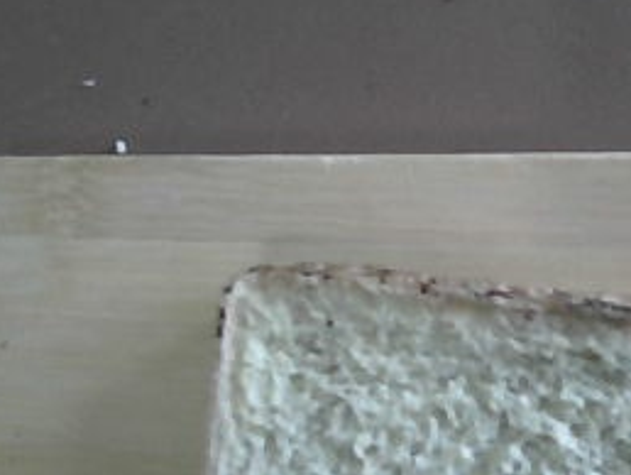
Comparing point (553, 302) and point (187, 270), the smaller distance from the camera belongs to point (553, 302).
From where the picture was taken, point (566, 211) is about 186 mm away.
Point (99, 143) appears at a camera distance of 239 mm.
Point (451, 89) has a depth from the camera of 209 mm.
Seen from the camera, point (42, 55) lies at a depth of 246 mm.
